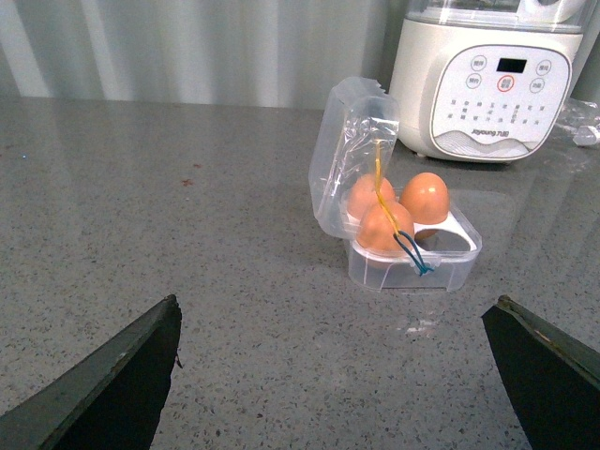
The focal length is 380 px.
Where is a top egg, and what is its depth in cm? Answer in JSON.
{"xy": [426, 197], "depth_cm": 29.6}
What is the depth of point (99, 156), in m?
0.484
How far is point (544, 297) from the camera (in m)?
0.282
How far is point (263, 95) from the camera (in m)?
0.706
